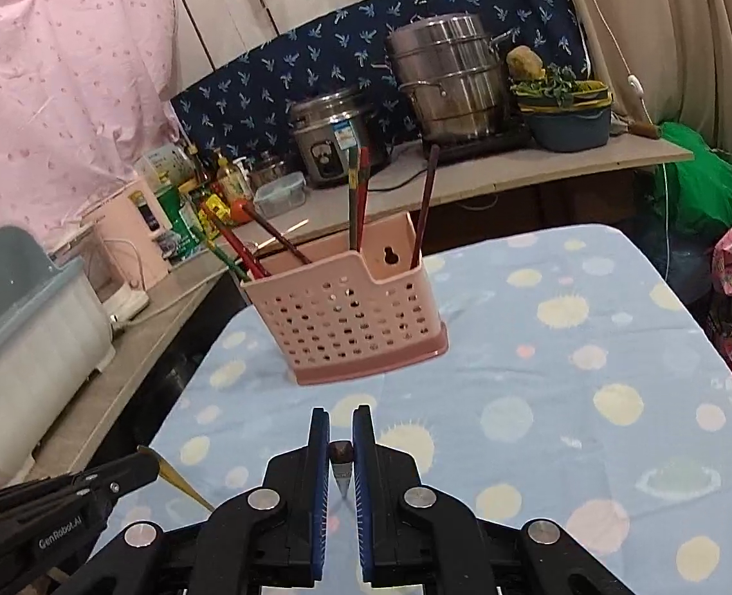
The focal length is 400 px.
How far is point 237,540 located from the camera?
60mm

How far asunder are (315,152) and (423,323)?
2.572 ft

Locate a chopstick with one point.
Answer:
(341, 473)

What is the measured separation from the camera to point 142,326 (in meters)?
0.65

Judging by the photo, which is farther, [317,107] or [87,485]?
[317,107]

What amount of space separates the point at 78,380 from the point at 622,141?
1.21 metres

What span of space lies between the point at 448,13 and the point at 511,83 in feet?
1.19

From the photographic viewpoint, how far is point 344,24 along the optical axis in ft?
3.48

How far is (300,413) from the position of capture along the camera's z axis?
421 mm

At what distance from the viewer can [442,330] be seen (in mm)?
430

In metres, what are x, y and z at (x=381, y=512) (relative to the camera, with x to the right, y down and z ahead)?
(0.004, 0.044, 0.074)

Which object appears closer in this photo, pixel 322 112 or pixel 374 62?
pixel 322 112

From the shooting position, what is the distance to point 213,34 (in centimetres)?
118.6

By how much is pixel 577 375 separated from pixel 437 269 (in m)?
0.30

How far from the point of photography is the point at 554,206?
0.87 meters

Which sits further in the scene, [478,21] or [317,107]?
[317,107]

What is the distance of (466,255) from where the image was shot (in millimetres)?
591

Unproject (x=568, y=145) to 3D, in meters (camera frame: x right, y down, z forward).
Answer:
(0.457, -0.347, 0.771)
